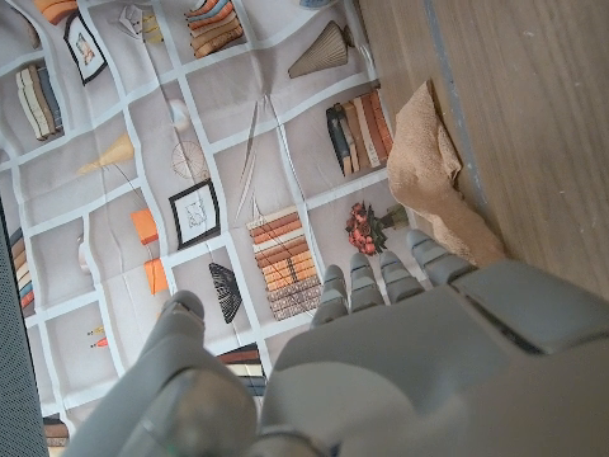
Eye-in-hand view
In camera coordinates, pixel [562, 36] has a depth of 13 cm.
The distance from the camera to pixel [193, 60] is 57 cm.
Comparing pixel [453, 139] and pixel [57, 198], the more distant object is pixel [57, 198].
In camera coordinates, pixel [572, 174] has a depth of 14 cm.
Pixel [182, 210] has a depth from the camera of 59 cm.
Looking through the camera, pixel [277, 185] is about 55 cm away.
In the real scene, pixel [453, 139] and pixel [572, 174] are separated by 14 cm, point to point.
